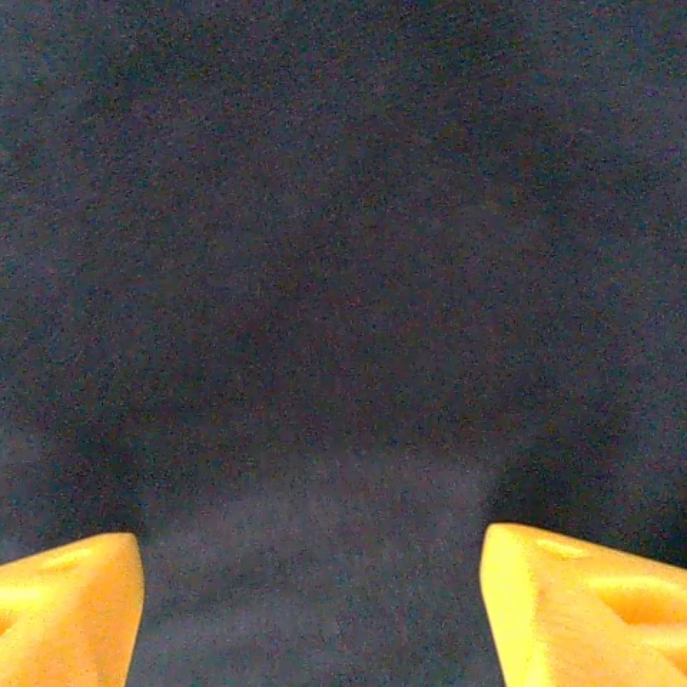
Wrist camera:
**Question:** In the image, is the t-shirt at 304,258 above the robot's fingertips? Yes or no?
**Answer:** yes

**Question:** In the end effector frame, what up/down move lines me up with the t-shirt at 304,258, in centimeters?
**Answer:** 4.7 up

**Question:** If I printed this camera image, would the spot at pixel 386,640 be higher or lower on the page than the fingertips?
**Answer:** lower

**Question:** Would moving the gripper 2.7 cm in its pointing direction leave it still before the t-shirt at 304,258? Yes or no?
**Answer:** no

